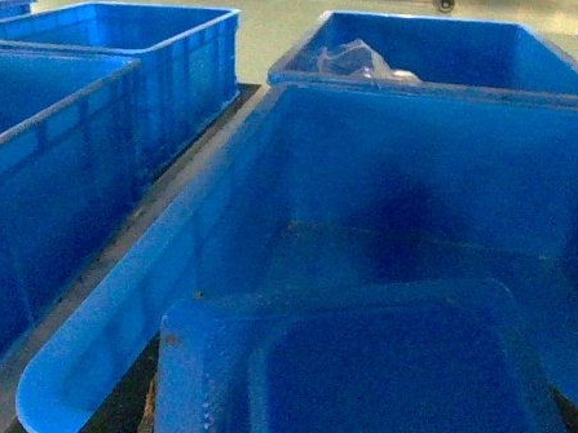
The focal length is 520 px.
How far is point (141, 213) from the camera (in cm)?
60.7
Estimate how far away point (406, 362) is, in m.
0.065
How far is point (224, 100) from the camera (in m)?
0.953
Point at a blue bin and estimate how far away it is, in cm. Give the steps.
Position in the image: (325, 396)
Endpoints: (158, 392), (550, 392)
Size in pixels = 550 - 158 = 392 px
True size ~ 4.9 cm
Depth = focal length * true size / size in pixels = 520 * 4.9 / 392 = 6.5 cm
